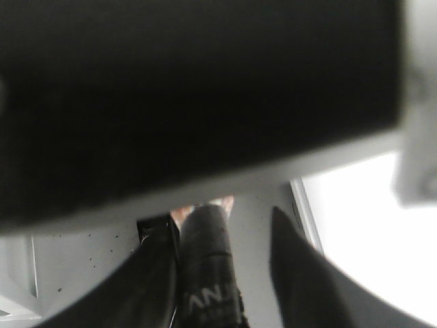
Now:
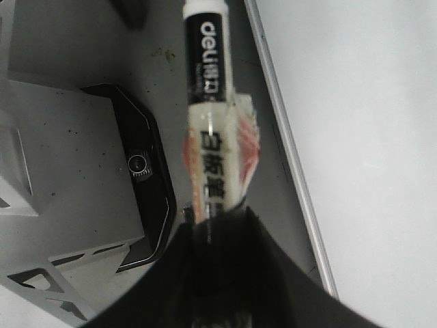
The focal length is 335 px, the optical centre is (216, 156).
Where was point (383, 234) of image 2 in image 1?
out of view
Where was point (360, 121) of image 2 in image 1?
[402, 247]
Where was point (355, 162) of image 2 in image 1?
[397, 293]
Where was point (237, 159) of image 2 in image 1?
moved
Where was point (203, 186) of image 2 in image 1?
moved
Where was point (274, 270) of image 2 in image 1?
on the gripper
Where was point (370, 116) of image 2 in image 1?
[413, 244]
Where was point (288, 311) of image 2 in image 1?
on the gripper
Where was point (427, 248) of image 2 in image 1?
out of view
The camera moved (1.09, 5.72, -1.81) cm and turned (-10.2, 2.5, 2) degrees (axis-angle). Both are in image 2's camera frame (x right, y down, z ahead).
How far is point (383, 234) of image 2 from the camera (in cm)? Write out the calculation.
Match in image 1: out of view, so can't triangulate
Depth by eye: about 34.9 cm
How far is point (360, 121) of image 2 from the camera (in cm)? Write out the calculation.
Match in image 1: (402, 247)
Lens distortion: small
With the camera's turn undone = (402, 247) rotated by (10.2, -2.5, -2) degrees = (380, 178)
Disparity in y = 178 - 121 = 57 px
Pixels from centre = 178 - 156 = 22 px
Depth = (focal length * move down - pixels from centre * move ahead) / disparity = (335 * 5.72 - 22 * (-1.81)) / 57 = (1916.2 - (-39.82)) / 57 = 1956.02 / 57 = 34.3 cm
